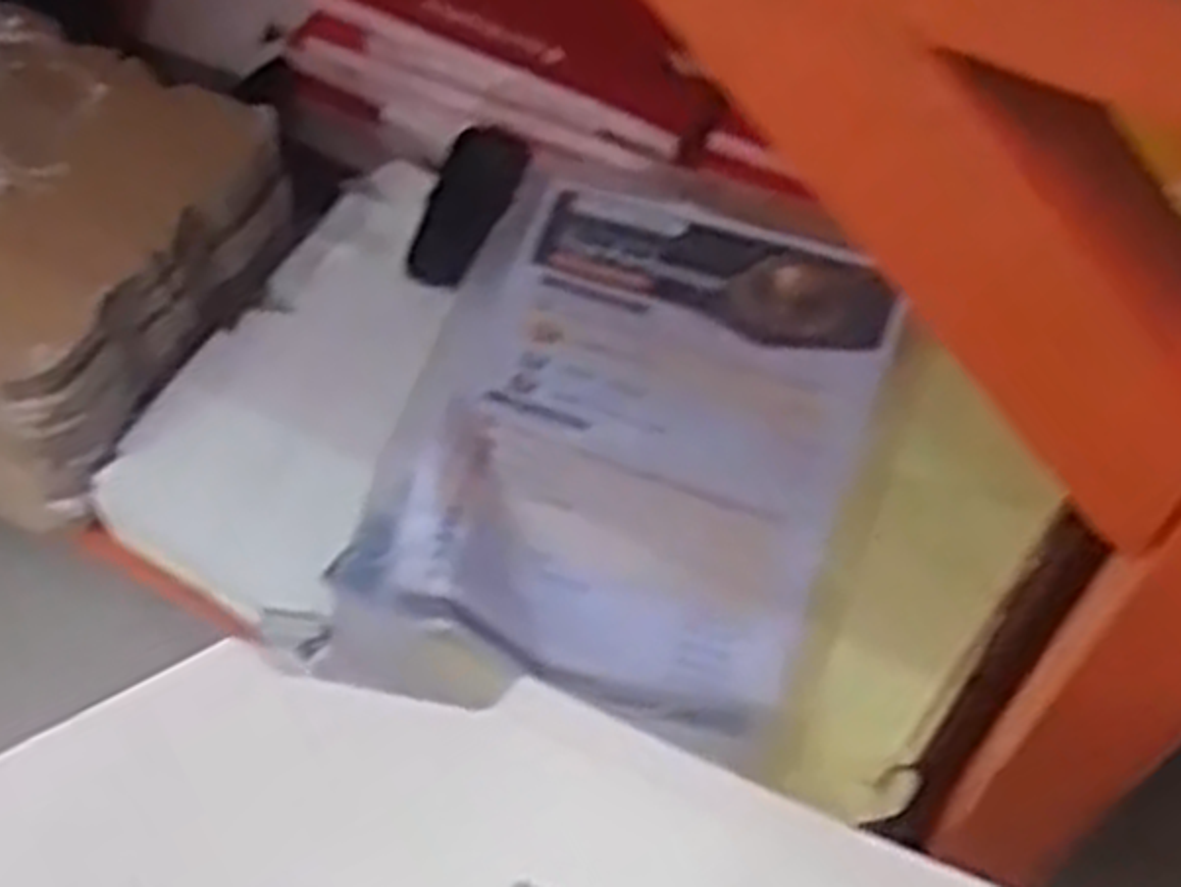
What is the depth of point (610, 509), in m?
0.789
